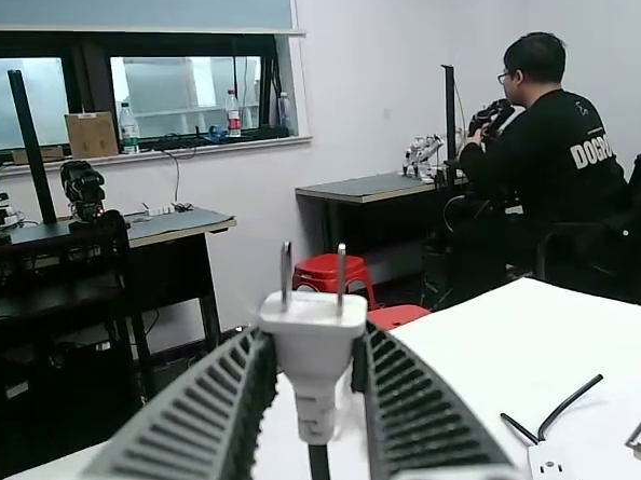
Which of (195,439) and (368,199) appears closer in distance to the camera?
(195,439)

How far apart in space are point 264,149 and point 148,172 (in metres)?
0.560

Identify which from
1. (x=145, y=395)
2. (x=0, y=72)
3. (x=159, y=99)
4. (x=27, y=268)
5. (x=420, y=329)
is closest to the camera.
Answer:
(x=420, y=329)

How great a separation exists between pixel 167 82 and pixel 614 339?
2036 millimetres

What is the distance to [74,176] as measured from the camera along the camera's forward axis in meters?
1.131

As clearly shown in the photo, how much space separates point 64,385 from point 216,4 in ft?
5.259

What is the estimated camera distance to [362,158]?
2.652 m

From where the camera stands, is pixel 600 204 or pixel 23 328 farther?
pixel 600 204

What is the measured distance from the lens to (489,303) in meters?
0.712

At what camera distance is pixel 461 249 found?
2.094 metres

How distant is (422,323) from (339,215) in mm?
1837

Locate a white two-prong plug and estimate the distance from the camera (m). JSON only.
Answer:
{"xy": [312, 339], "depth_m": 0.117}

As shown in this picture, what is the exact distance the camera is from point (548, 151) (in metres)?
1.576

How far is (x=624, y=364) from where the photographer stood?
50.9 centimetres

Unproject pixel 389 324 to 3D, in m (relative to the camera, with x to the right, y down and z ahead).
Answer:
(0.211, 0.260, 1.505)

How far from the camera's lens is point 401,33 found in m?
2.653

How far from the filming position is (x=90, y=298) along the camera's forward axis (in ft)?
4.183

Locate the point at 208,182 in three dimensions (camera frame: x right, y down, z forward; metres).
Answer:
(-0.515, -0.264, 2.240)
